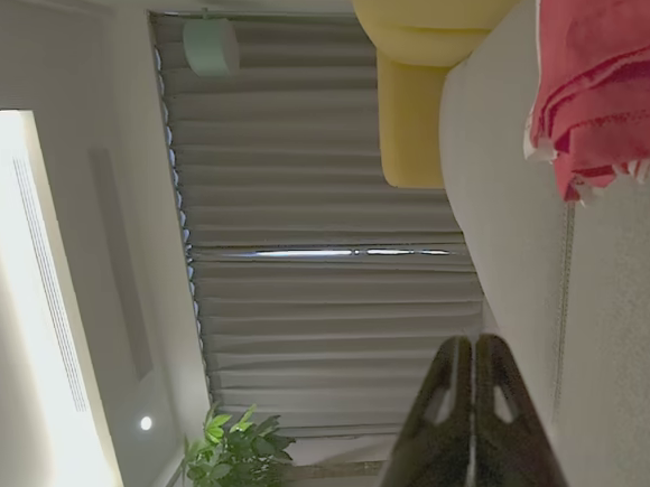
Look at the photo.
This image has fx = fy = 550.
Tell me which of the spot at (187, 282) and the spot at (46, 375) is more distant from the lens.
A) the spot at (187, 282)
B) the spot at (46, 375)
A)

Which one is farther, camera-wise: the spot at (47, 381) or the spot at (173, 306)?
A) the spot at (47, 381)
B) the spot at (173, 306)
B)

what is distance of the spot at (180, 193) to the camera
A) 3.9 m
B) 13.1 m
C) 24.0 m
D) 7.2 m
A)

How far is the spot at (71, 270) from me, looking through this camera?
A) 10.3 m
B) 5.9 m
C) 3.3 m
D) 1.9 m
C)

